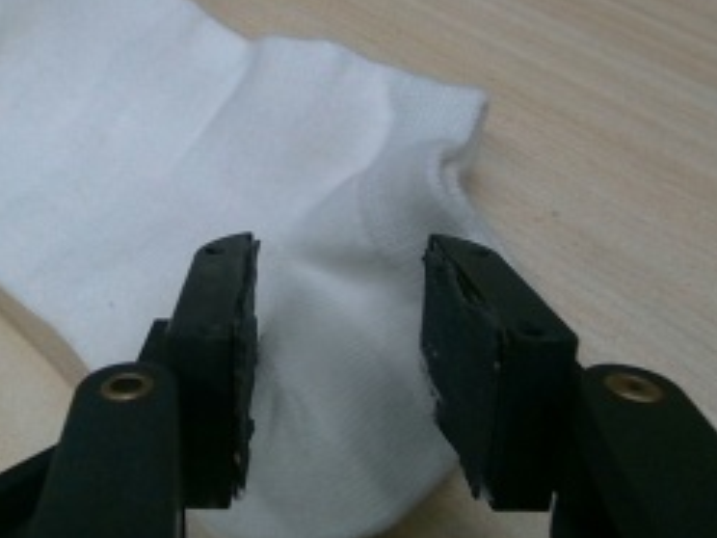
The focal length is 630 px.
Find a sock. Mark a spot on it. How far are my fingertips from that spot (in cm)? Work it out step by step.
Where the fingertips would meet: at (334, 282), depth: about 11.2 cm
Sock: at (108, 134), depth: about 14.0 cm
Ahead = object depth - fingertip depth = 14.0 - 11.2 = 2.8 cm
Right of the fingertips: about -4.8 cm
Down from the fingertips: about -3.1 cm
Straight-line distance = sqrt(ahead^2 + right^2 + down^2) = sqrt(2.8^2 + (-4.8)^2 + (-3.1)^2) = 6.4 cm
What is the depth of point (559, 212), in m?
0.127
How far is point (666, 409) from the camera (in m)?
0.062
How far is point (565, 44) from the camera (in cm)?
14.7
